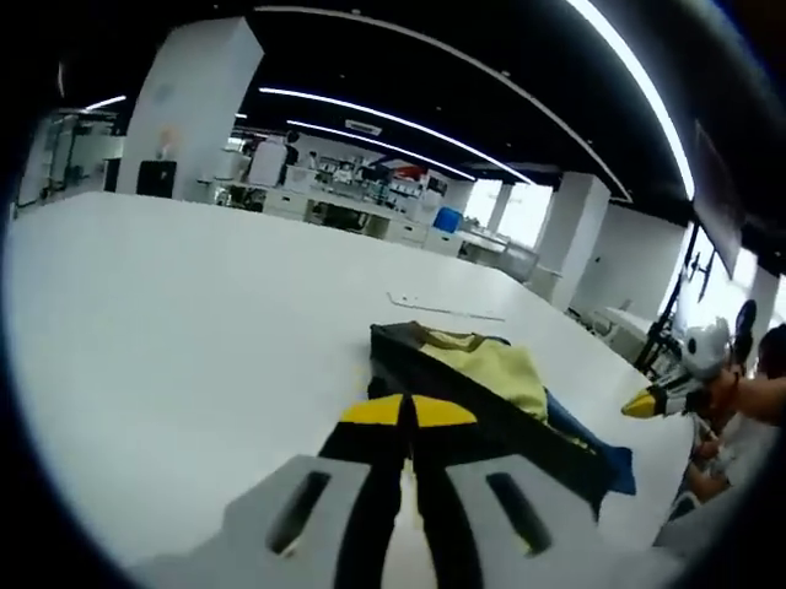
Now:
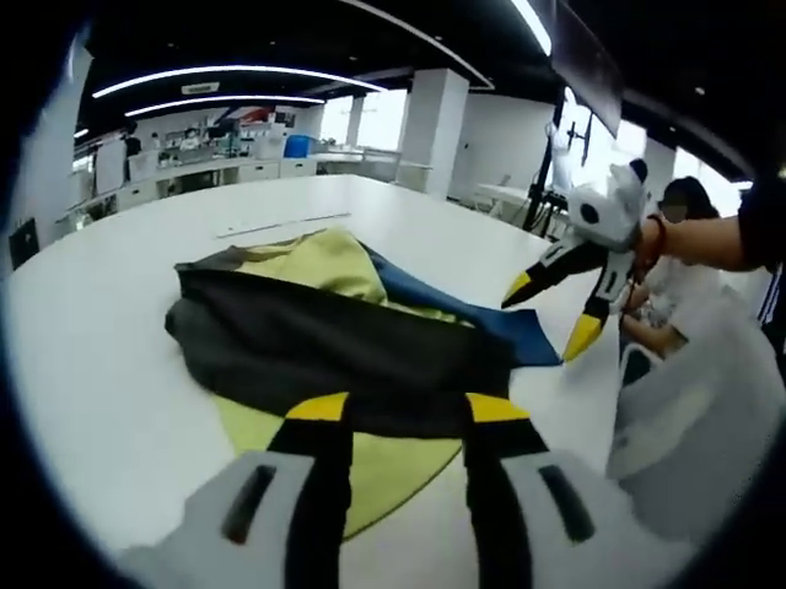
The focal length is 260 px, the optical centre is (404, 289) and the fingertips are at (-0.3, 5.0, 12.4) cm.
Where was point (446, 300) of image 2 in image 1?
[584, 431]
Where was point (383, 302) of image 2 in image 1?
[544, 421]
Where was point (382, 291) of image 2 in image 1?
[546, 413]
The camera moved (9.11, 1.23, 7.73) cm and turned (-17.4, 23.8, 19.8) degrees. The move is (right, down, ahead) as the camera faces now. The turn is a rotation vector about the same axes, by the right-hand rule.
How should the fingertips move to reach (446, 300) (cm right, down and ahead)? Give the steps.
In image 1: (584, 431)
Lens distortion: too large to triangulate
Depth by eye ≈ 23.2 cm
Right of the camera = (x − centre x) × depth / focal length = (446 − 404) × 23.2 / 260 = 3.7 cm
Down from the camera = (y − centre y) × depth / focal length = (300 − 289) × 23.2 / 260 = 1.0 cm
Offset = (right, down, depth) − fingertips = (3.7, 1.0, 23.2) − (-0.3, 5.0, 12.4) = (4.0, -4.0, 10.8) cm
Is that point where the fingertips would close? no
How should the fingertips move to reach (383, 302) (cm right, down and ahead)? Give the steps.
In image 1: (544, 421)
Lens distortion: too large to triangulate
Depth by eye ≈ 23.0 cm
Right of the camera = (x − centre x) × depth / focal length = (383 − 404) × 23.0 / 260 = -1.9 cm
Down from the camera = (y − centre y) × depth / focal length = (302 − 289) × 23.0 / 260 = 1.1 cm
Offset = (right, down, depth) − fingertips = (-1.9, 1.1, 23.0) − (-0.3, 5.0, 12.4) = (-1.6, -3.9, 10.6) cm
Is that point where the fingertips would close? no
